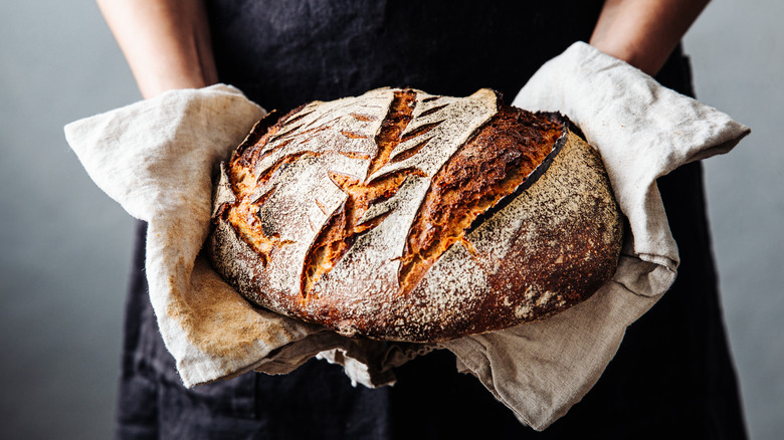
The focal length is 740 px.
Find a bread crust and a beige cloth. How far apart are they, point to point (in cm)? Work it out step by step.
Bread crust: pixel (414, 215), depth: about 49.2 cm
Beige cloth: pixel (503, 360), depth: about 54.5 cm
Offset in the image plane: about 12.5 cm
Depth offset = 54.5 - 49.2 = 5.3 cm
Total distance = sqrt(offset in the image plane^2 + depth offset^2) = sqrt(12.5^2 + 5.3^2) = 13.6 cm
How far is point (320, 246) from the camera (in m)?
0.501
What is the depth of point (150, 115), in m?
0.580
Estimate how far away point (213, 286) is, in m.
0.540
